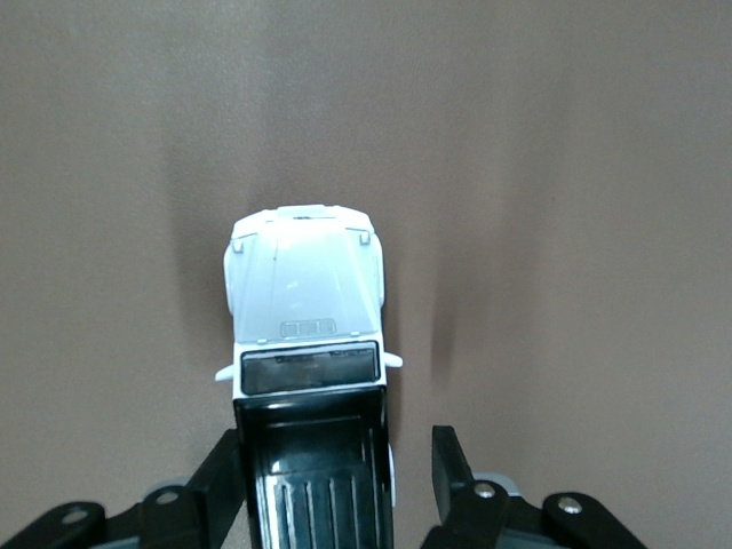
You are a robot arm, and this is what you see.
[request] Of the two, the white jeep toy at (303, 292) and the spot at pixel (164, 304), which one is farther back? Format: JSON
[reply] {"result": "spot at pixel (164, 304)"}
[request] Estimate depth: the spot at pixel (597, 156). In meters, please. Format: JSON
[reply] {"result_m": 0.170}
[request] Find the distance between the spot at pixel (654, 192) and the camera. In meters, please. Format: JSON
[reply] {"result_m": 0.175}
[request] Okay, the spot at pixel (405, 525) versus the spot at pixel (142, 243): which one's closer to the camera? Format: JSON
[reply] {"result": "spot at pixel (142, 243)"}
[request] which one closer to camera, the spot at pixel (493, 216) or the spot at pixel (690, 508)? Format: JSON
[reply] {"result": "spot at pixel (493, 216)"}
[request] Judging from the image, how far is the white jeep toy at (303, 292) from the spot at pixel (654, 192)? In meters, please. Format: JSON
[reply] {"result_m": 0.145}
